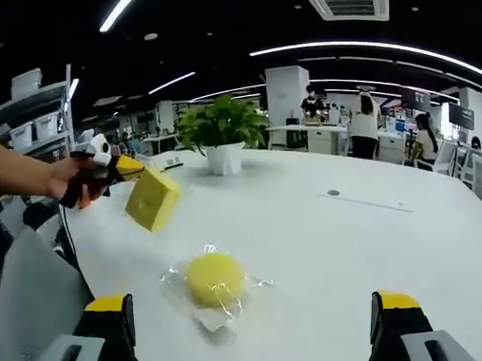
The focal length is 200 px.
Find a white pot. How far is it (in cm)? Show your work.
Position in the image: (226, 159)
Edges: (207, 162), (240, 158)
Span in pixels = sqrt((240 - 207)**2 + (162 - 158)**2) = 33 px
Actual span ~ 13.7 cm
Distance = focal length * actual span / span in pixels = 200 * 13.7 / 33 = 83.0 cm
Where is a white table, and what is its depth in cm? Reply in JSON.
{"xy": [403, 259], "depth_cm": 28.2}
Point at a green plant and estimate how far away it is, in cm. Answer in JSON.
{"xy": [222, 124], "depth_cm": 66.7}
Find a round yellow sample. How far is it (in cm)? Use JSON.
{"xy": [216, 276], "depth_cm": 25.6}
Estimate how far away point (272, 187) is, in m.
0.643
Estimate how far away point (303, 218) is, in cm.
45.1
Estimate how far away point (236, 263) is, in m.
0.277
